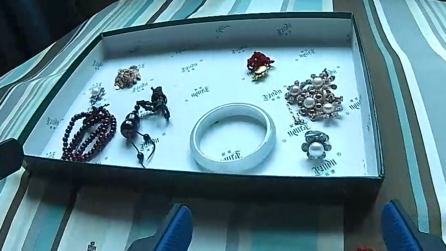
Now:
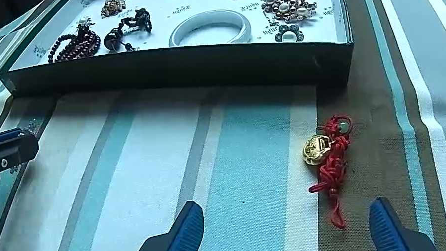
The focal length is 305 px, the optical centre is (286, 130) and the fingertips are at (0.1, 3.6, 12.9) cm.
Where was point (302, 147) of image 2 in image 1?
out of view
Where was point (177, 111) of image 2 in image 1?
[204, 232]
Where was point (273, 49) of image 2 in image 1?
[301, 181]
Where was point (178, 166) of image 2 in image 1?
out of view
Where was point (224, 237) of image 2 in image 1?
out of view
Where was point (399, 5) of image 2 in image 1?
[426, 90]
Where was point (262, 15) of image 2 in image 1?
[286, 108]
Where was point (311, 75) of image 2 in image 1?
[339, 199]
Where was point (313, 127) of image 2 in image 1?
out of view
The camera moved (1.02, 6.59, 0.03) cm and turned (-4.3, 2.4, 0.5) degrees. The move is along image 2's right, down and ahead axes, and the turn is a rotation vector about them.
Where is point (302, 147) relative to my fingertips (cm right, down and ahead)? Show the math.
In image 1: out of view, so can't triangulate
Depth by eye ≈ 17.5 cm
Right of the camera = (x − centre x) × depth ÷ focal length = (302 − 286) × 17.5 ÷ 305 = 0.9 cm
Down from the camera = (y − centre y) × depth ÷ focal length = (147 − 130) × 17.5 ÷ 305 = 1.0 cm
From the fingertips = (right, down, depth) − fingertips = (0.9, 1.0, 17.5) − (0.1, 3.6, 12.9) = (0.8, -2.6, 4.6) cm
Between the fingers? no
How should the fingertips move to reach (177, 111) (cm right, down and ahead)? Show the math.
In image 1: (204, 232)
Lens distortion: small
Corrected for the turn = (204, 232) rotated by (4.3, -2.4, -0.5) degrees = (193, 209)
Shift in y = 209 − 111 = 98 px
Pixels from centre = 209 − 130 = 79 px
Depth = (focal length × move down − pixels from centre × move ahead) ÷ shift = (305 × 6.59 − 79 × 0.03) ÷ 98 = (2009.95 − 2.37) ÷ 98 = 2007.58 ÷ 98 = 20.5 cm
Right of the camera ≈ -7.7 cm
Down from the camera ≈ -1.3 cm
From the fingertips = (right, down, depth) − fingertips = (-7.7, -1.3, 20.5) − (0.1, 3.6, 12.9) = (-7.8, -4.9, 7.6) cm
Between the fingers? no
